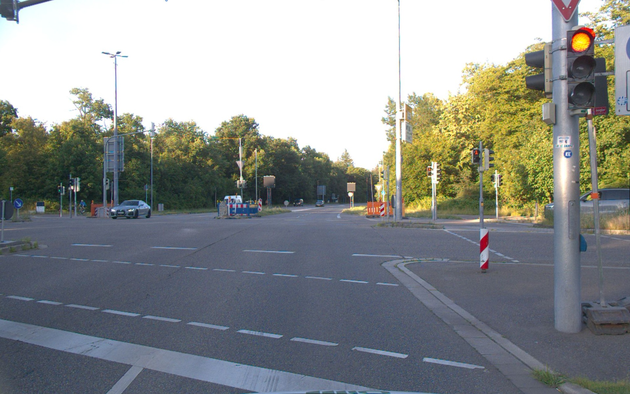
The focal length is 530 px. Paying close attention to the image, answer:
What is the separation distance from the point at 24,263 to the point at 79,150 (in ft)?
189

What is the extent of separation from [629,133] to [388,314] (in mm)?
41685

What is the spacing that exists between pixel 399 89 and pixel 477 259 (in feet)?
76.5

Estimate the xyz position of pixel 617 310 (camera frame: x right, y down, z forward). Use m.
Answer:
(3.25, 1.21, 5.78)

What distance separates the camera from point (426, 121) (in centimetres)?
7774

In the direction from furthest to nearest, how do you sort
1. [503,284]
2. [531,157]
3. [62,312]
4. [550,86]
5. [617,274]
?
[531,157] > [617,274] > [503,284] > [62,312] > [550,86]

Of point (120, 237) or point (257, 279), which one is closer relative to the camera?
point (257, 279)

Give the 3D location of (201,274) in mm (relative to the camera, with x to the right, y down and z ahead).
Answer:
(-2242, 1449, 9981)

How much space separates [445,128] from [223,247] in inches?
2223

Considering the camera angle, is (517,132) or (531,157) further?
(517,132)

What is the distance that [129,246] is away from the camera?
16.0 metres

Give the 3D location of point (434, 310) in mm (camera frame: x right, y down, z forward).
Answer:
(1540, 1495, 7149)

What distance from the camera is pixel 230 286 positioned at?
8.69 meters

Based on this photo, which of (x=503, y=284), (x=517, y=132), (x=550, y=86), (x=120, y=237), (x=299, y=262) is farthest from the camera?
(x=517, y=132)

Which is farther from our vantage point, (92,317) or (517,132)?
(517,132)

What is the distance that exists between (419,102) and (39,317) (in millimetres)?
74637

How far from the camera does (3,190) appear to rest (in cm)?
6358

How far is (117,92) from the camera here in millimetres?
49429

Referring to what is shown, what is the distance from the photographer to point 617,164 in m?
38.3

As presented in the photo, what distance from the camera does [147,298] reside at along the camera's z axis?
25.8 feet

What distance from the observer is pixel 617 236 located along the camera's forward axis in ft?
54.5

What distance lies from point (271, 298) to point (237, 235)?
12124mm

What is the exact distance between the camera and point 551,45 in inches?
246
